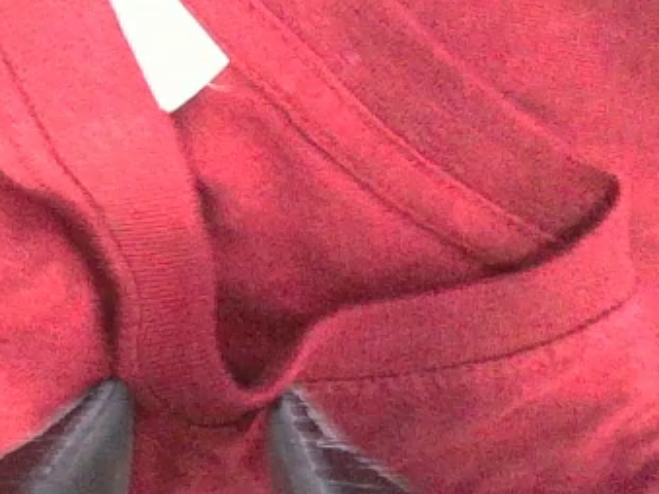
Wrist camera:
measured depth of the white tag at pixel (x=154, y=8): 4.7 inches
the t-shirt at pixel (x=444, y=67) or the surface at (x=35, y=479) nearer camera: the surface at (x=35, y=479)
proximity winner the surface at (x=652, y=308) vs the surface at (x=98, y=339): the surface at (x=98, y=339)
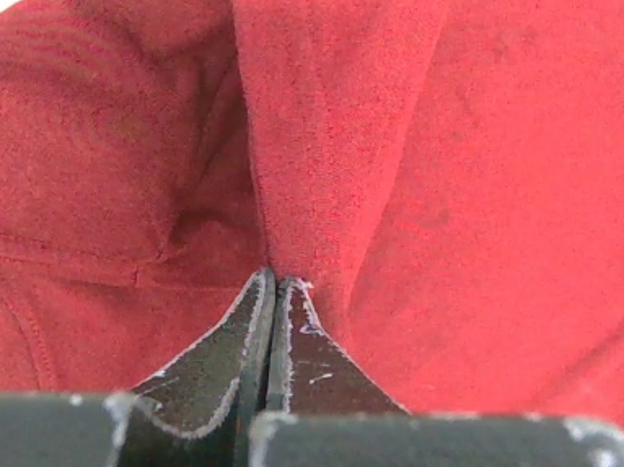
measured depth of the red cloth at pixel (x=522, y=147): 11.2 inches
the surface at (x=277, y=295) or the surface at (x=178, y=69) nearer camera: the surface at (x=277, y=295)
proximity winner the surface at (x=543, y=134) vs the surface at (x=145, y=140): the surface at (x=145, y=140)
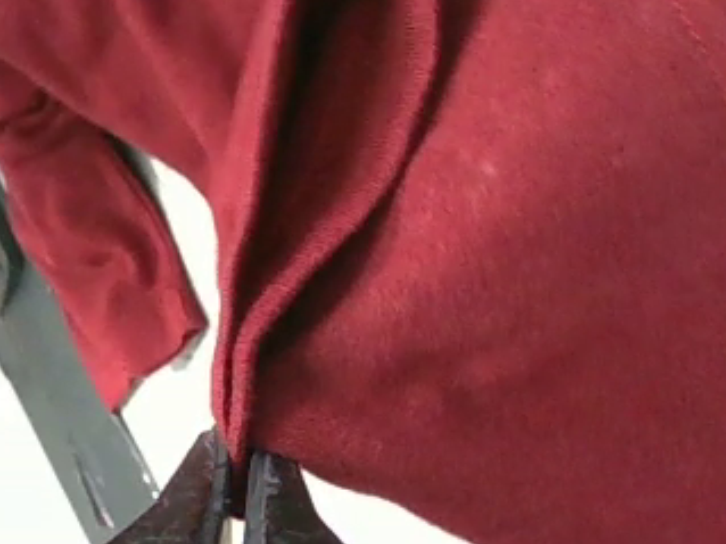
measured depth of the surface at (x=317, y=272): 5.8 inches
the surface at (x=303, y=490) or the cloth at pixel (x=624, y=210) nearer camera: the surface at (x=303, y=490)
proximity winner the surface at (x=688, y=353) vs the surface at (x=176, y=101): the surface at (x=688, y=353)
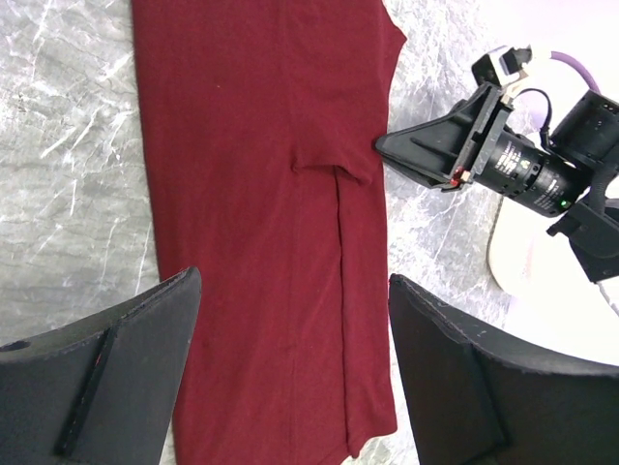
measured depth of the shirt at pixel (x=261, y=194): 12.0 inches
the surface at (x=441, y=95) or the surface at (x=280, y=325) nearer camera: the surface at (x=280, y=325)
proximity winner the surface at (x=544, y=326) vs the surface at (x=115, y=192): the surface at (x=115, y=192)
